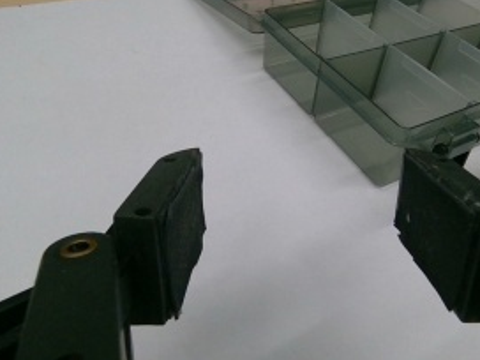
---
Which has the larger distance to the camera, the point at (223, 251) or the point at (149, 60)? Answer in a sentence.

The point at (149, 60) is the more distant one.

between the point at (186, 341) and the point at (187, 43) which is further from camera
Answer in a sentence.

The point at (187, 43), it's more distant.

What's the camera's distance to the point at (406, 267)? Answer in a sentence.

The point at (406, 267) sits about 16 cm away.

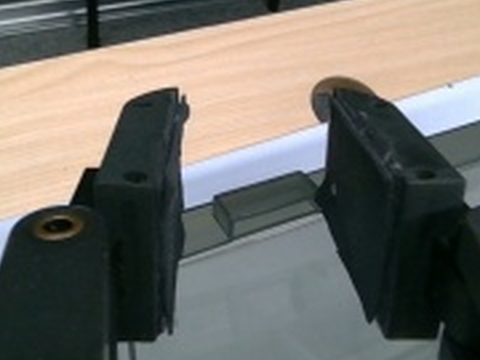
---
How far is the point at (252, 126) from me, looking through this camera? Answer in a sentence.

The camera is 35 cm from the point at (252, 126).

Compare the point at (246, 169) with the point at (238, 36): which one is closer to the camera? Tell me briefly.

The point at (246, 169), I think.

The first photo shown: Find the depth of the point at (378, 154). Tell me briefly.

About 19 cm.

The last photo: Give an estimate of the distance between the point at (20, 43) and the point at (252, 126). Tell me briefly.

90 cm

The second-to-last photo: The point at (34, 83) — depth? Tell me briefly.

25 cm.

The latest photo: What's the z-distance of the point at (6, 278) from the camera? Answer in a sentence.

That's 6 cm.

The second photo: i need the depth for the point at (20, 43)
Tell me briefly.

Looks like 110 cm.

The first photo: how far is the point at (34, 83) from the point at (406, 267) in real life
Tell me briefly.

About 24 cm apart.

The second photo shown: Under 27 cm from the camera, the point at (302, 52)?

no

